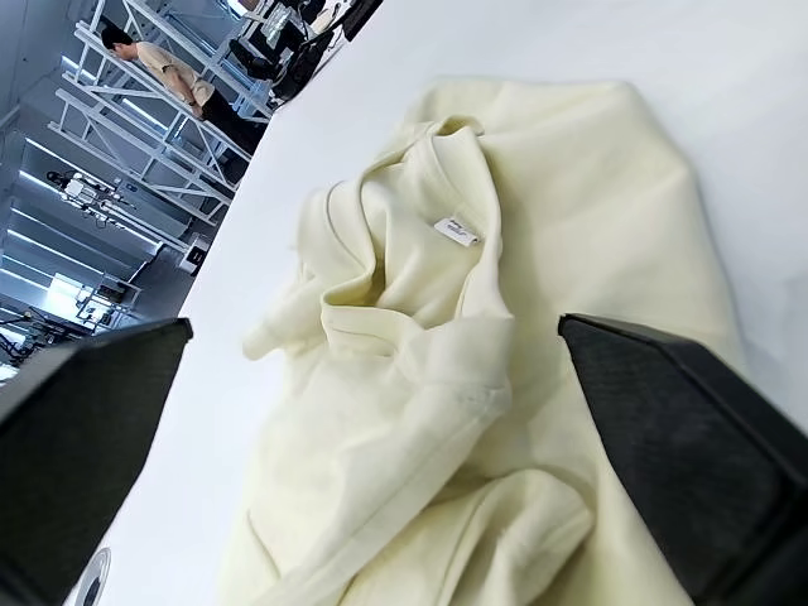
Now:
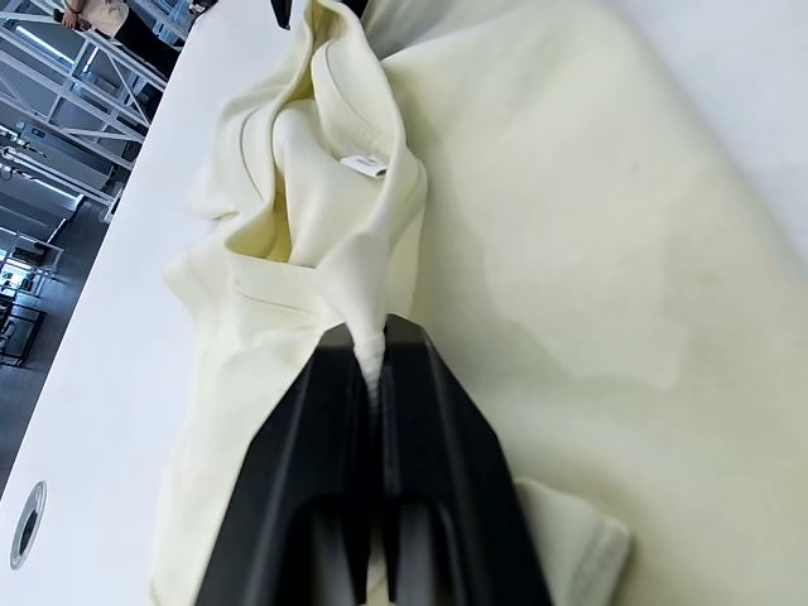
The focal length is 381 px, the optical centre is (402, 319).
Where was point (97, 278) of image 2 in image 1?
hidden
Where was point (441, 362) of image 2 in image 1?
on the gripper
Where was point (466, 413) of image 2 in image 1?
on the gripper
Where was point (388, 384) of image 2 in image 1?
on the gripper
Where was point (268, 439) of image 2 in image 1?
on the gripper
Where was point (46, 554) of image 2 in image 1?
out of view
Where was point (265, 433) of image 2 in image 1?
on the gripper
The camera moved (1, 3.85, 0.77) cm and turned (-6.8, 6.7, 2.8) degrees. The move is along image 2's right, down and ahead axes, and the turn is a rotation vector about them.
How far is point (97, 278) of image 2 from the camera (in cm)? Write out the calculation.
In image 1: hidden, so can't triangulate
Depth by eye ≈ 44.5 cm
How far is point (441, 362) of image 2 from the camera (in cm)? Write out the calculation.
In image 1: it moves with the camera, so can't triangulate
Depth by eye ≈ 6.6 cm
